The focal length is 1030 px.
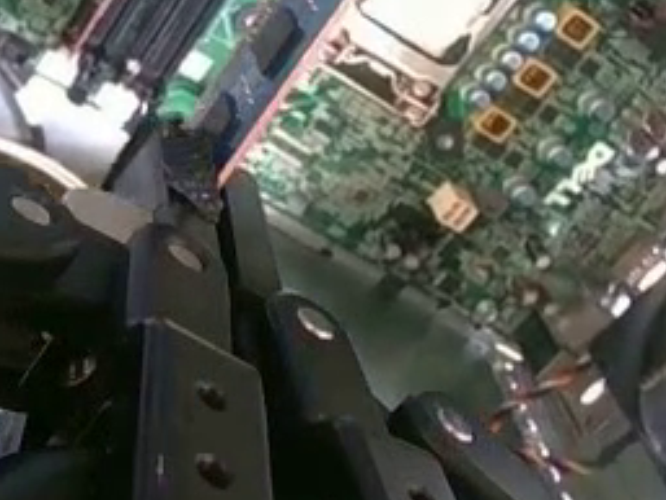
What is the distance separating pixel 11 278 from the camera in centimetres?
10.4

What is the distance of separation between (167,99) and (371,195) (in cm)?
7.7

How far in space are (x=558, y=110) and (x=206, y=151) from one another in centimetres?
21.0

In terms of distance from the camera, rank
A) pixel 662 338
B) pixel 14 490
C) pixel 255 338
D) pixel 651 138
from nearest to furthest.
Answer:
1. pixel 14 490
2. pixel 255 338
3. pixel 662 338
4. pixel 651 138

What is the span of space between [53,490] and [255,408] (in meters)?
0.022

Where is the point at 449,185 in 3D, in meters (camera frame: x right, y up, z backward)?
(0.037, 0.021, -0.350)

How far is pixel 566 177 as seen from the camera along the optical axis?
35.8 centimetres

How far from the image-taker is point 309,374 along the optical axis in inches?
4.51

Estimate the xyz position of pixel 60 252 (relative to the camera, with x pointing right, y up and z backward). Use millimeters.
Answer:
(-30, 0, -109)

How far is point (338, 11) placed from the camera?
15.3 centimetres

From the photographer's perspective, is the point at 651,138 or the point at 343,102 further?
the point at 651,138

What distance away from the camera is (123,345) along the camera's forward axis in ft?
0.331

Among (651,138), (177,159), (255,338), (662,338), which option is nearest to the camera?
(255,338)

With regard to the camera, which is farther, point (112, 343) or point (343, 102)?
point (343, 102)

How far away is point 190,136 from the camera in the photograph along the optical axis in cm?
16.0

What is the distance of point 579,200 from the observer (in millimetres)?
364

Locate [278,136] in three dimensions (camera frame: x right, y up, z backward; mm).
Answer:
(-18, 37, -333)

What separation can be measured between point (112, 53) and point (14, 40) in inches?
1.22

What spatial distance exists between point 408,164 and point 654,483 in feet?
0.398

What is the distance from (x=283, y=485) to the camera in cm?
10.4

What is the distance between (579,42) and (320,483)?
0.828ft

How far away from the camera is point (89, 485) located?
83 mm

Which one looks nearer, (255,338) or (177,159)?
(255,338)
